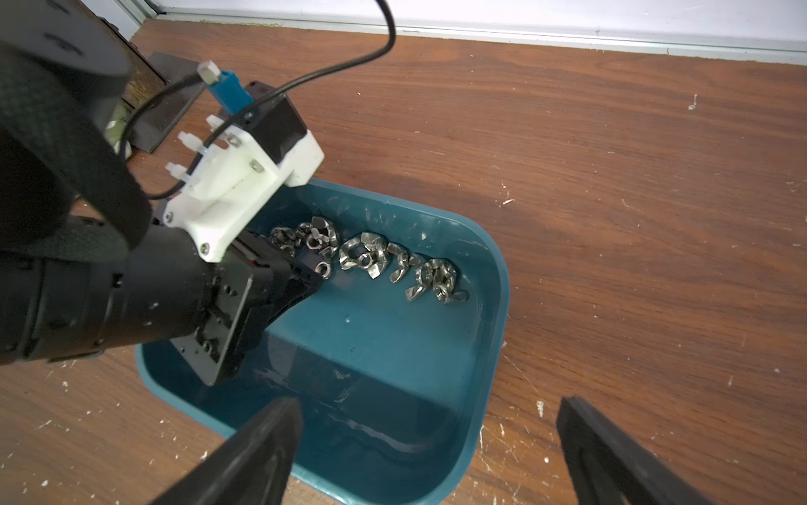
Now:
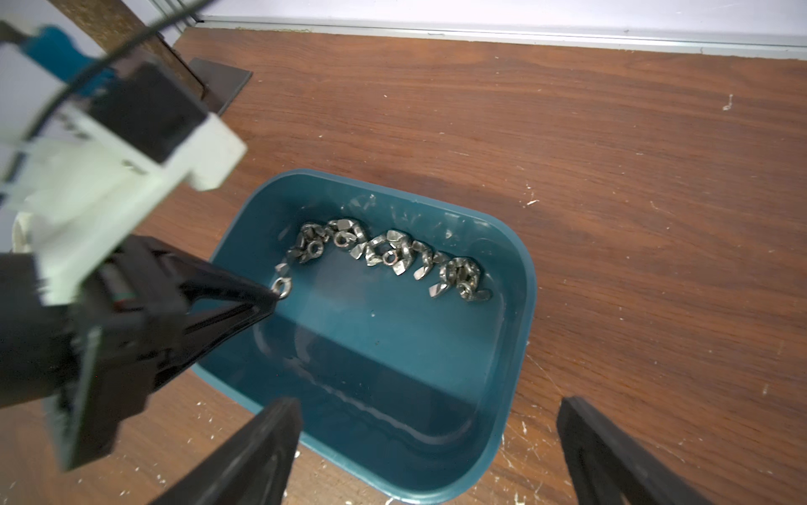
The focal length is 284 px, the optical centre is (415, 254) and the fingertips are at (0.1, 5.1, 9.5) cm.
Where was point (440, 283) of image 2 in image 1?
[416, 285]
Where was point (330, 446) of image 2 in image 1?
[298, 463]
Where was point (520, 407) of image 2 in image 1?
[498, 409]
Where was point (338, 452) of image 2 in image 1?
[306, 469]
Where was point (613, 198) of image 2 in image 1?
[586, 196]
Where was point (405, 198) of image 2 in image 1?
[379, 200]
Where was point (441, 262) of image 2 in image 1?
[416, 264]
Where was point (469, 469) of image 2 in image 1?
[447, 476]
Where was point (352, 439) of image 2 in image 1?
[325, 453]
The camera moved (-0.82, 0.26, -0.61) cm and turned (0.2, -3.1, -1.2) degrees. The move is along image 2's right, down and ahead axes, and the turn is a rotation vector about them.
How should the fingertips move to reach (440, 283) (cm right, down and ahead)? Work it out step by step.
Match in image 1: (416, 285)
Lens distortion: small
Corrected for the turn = (416, 285) rotated by (-0.2, 3.1, 1.2) degrees = (431, 286)
Disparity in x = 431 − 440 = -9 px, too small to triangulate
Depth ≈ 24.5 cm
Right of the camera ≈ 2.2 cm
Down from the camera ≈ 2.3 cm
Offset = (right, down, depth) − fingertips = (2.2, 2.3, 24.5) − (0.1, 5.1, 9.5) = (2.1, -2.8, 15.0) cm
Is that point where the fingertips would close? no
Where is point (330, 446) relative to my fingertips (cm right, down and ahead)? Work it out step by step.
Match in image 1: (298, 463)
Lens distortion: small
Corrected for the turn = (298, 463) rotated by (-0.2, 3.1, 1.2) degrees = (311, 458)
Disparity in x = 311 − 330 = -19 px
Pixels from centre = 311 − 415 = -104 px
Depth = (focal length × move right − pixels from centre × move ahead) / disparity = (284 × (-0.82) − (-104) × (-0.61)) / (-19) = (-232.88 − 63.44) / (-19) = -296.32 / (-19) = 15.6 cm
Right of the camera ≈ -4.8 cm
Down from the camera ≈ 9.9 cm
Offset = (right, down, depth) − fingertips = (-4.8, 9.9, 15.6) − (0.1, 5.1, 9.5) = (-4.9, 4.8, 6.1) cm
Is that point where the fingertips would close? no
